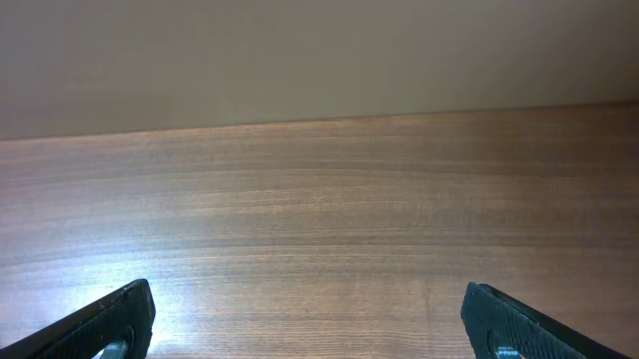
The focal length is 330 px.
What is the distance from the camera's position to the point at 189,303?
43.8 cm

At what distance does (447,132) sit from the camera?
0.556 meters

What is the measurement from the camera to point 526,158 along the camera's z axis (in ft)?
1.711

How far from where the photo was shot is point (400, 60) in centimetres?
47.6

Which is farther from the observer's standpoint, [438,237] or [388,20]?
[438,237]

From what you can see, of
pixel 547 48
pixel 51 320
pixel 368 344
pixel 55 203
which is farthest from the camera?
pixel 55 203

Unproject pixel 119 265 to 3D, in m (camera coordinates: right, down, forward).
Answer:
(-0.288, 0.128, 0.470)

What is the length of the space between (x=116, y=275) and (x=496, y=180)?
0.588 metres

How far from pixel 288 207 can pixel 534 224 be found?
36.2cm

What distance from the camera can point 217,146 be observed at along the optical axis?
1.862 ft

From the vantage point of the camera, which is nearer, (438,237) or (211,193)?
(438,237)

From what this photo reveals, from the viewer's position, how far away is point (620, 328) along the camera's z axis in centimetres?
39.4

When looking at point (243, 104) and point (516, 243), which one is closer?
point (516, 243)

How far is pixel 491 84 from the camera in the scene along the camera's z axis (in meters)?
0.525

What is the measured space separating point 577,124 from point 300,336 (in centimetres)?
57.1

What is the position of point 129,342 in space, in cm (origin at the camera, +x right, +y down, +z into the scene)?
(-4.8, 4.2, 8.2)

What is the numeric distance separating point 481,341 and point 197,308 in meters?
0.424

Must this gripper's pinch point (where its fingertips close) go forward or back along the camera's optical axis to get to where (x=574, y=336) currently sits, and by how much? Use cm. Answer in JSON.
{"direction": "back", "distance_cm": 3.2}

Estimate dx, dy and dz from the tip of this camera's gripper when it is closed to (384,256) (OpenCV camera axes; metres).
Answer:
(0.096, 0.075, 0.360)

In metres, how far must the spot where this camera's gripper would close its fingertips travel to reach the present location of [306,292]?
0.362

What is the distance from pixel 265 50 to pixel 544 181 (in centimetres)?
46.7

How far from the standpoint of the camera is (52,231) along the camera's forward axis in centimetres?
50.4

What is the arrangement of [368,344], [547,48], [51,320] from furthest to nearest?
1. [547,48]
2. [51,320]
3. [368,344]

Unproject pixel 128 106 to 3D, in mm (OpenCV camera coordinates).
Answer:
(-315, -121, 538)

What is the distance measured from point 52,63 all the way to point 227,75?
0.244 metres

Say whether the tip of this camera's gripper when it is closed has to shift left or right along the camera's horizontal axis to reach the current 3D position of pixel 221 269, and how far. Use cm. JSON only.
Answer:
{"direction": "left", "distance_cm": 13.5}

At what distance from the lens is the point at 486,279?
0.431m
